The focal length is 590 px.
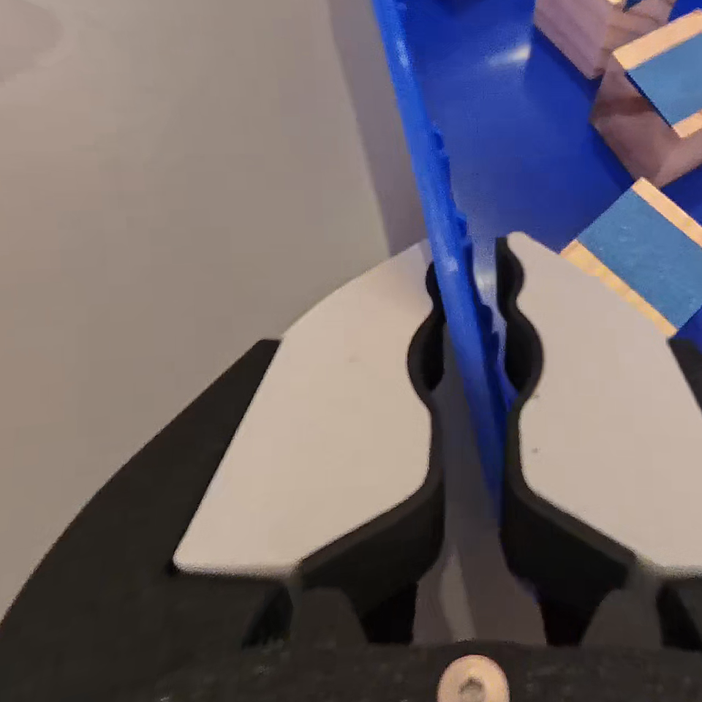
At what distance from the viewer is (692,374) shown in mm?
79

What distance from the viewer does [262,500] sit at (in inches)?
2.99

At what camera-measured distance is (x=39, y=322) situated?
225 millimetres

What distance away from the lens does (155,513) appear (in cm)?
7.7

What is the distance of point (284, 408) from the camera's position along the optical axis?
8.8 cm

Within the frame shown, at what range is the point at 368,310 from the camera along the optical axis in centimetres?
10.3

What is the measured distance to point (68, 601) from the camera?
0.071 metres

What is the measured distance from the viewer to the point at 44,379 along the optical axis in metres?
0.219

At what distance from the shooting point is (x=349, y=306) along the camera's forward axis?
0.342 ft
